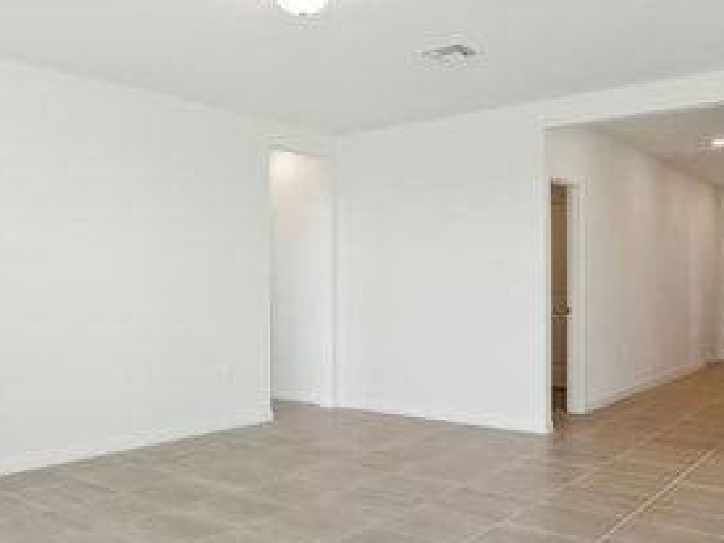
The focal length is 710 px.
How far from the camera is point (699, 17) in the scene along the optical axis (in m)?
4.25

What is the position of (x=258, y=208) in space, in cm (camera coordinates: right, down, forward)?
(-97, -56, 642)

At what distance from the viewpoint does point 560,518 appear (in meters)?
3.85

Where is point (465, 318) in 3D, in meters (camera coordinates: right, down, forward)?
(0.88, 0.43, 6.48)

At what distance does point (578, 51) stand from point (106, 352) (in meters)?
3.83

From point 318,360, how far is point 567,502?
3673 mm

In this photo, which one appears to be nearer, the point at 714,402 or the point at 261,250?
the point at 261,250

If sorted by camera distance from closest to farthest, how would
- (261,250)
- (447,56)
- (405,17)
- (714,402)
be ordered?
(405,17)
(447,56)
(261,250)
(714,402)

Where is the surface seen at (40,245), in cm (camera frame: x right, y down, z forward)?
(-222, -18, 468)

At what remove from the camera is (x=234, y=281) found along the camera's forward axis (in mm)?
6184

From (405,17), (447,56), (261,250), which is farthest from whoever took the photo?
(261,250)

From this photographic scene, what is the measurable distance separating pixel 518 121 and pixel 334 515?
382 cm

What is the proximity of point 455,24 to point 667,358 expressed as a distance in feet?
21.0

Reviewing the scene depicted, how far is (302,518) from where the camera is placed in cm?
373

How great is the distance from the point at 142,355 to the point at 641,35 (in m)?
4.00

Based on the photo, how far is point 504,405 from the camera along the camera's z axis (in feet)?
20.5

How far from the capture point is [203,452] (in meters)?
5.14

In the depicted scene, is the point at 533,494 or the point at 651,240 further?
the point at 651,240

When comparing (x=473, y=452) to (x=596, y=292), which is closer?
(x=473, y=452)

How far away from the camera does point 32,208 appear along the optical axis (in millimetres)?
4628

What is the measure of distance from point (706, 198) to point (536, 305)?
20.9 feet

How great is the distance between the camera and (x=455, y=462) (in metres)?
4.99

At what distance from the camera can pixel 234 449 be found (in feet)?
17.2
